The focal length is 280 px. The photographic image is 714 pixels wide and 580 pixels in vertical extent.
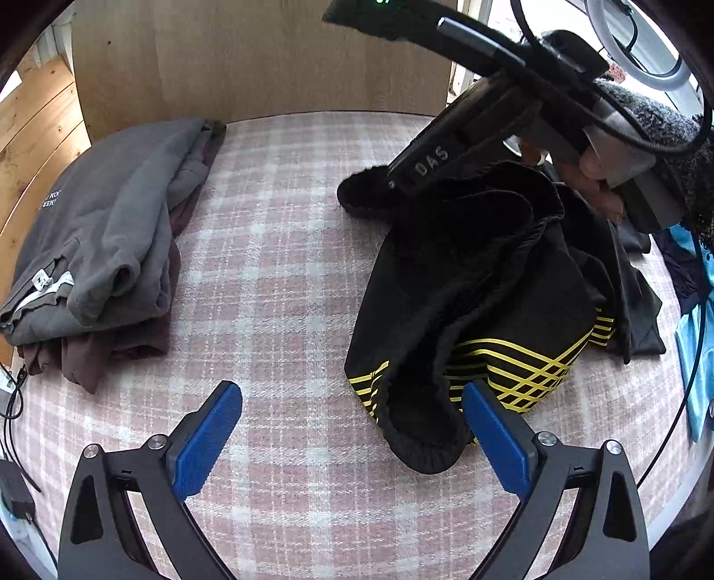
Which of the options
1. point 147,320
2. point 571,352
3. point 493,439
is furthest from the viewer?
point 147,320

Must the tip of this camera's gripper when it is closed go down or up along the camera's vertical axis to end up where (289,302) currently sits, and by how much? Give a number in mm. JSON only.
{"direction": "up", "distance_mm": 34}

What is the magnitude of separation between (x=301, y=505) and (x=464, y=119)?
0.198m

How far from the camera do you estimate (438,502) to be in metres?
0.121

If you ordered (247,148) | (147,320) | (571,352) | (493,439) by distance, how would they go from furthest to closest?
(247,148), (147,320), (571,352), (493,439)

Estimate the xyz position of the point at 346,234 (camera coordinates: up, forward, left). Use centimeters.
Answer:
(4.9, 19.8, 0.5)

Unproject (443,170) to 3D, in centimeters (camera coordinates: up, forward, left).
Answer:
(5.7, 10.6, -4.0)

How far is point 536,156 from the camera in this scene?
0.357 ft

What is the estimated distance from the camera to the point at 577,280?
115 mm

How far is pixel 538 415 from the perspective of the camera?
0.141 meters

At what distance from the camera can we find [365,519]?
0.382ft

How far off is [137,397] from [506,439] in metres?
0.211

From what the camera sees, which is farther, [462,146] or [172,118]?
[172,118]

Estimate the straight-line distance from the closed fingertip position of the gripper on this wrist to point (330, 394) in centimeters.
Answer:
2.9

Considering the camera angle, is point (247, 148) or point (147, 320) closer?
point (147, 320)

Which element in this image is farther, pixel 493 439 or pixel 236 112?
pixel 236 112

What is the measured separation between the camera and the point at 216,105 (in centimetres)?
25.8

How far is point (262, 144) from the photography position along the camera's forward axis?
0.254 metres

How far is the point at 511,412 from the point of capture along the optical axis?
0.078 meters

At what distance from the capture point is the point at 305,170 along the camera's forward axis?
0.232 meters

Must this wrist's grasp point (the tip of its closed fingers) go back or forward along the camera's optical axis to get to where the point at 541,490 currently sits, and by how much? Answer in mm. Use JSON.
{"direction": "back", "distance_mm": 88}

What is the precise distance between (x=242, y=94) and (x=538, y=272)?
369 mm

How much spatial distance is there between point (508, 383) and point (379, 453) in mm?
78

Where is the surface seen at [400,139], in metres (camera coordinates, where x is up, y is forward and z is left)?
(0.180, 0.264, -0.053)

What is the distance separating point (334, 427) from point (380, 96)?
362mm

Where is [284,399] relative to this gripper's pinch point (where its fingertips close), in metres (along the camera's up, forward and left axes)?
(-0.021, 0.016, 0.039)
